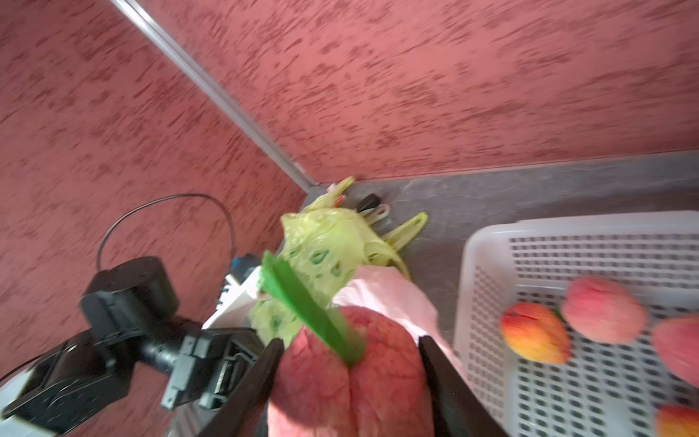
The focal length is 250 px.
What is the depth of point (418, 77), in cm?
43.4
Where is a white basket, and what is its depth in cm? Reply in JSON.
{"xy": [600, 395], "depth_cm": 26.9}
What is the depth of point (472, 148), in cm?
51.2
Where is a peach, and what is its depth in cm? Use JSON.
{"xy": [532, 328], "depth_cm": 28.3}
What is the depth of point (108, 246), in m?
0.58
